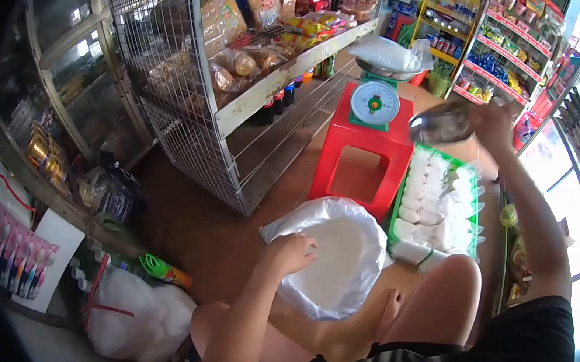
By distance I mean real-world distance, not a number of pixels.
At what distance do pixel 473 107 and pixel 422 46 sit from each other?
0.22m

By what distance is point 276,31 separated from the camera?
0.89 meters

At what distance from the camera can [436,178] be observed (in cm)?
93.4

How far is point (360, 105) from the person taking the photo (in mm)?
600

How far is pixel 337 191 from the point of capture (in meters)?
1.16

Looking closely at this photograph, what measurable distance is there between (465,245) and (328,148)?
28.22 inches

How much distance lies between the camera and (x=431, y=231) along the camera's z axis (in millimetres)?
762

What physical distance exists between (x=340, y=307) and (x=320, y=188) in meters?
0.46

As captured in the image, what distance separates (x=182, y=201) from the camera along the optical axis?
102.4 centimetres

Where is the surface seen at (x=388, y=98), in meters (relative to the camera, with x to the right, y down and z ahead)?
(0.267, -0.232, 0.558)

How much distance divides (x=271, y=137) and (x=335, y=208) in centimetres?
59.0

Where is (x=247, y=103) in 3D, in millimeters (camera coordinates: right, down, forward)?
(-109, -187, 528)

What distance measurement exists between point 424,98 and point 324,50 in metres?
1.35

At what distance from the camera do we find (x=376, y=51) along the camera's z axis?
45.6cm

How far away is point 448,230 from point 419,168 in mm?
333

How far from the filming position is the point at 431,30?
1.55m

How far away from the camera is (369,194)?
122.7cm

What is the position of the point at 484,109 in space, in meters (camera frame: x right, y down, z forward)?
(0.375, -0.143, 0.307)
